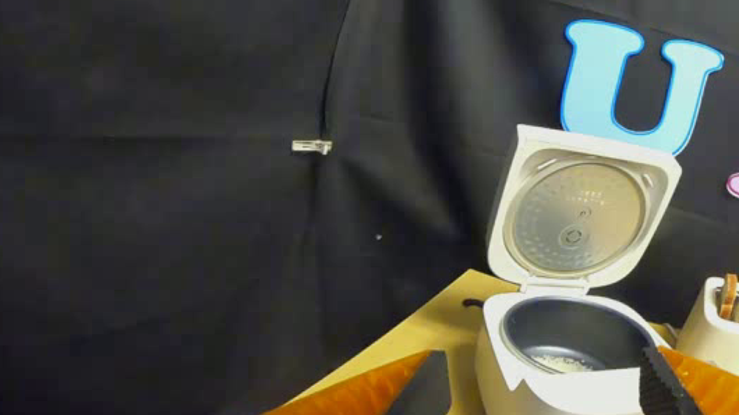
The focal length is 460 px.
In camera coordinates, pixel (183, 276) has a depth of 835 mm.
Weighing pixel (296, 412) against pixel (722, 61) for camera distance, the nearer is pixel (296, 412).
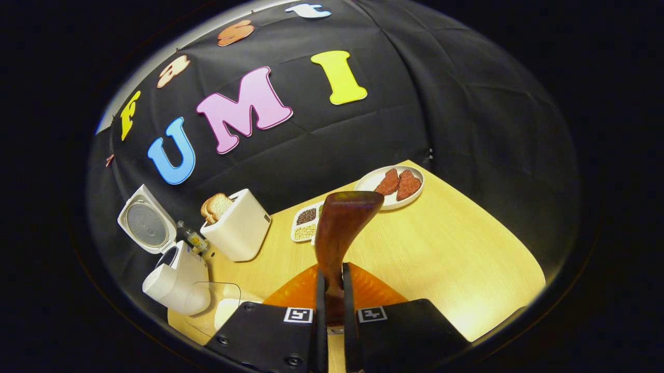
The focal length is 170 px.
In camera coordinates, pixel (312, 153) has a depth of 628 mm.
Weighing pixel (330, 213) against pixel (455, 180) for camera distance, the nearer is pixel (330, 213).
